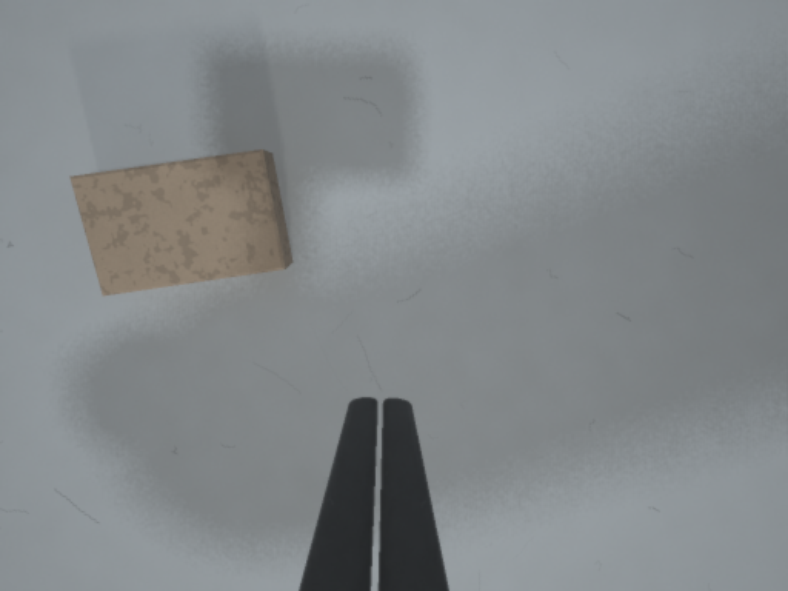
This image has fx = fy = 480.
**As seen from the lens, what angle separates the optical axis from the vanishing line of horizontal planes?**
78 deg.

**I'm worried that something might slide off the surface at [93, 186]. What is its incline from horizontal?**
0 deg.

